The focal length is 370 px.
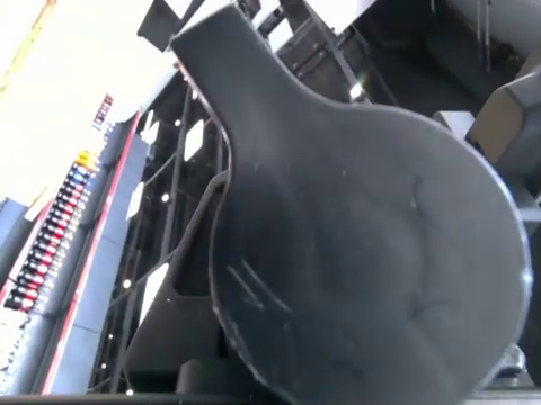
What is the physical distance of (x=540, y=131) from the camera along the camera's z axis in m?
0.188

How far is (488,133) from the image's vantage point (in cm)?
20.9

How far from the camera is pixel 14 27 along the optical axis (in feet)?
2.103

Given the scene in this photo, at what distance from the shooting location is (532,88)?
0.626 ft

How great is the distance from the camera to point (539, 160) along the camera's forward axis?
0.197 meters

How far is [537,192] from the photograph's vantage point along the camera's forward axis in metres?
0.199

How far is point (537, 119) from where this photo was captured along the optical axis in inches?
7.31

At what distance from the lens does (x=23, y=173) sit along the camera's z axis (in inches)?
34.20
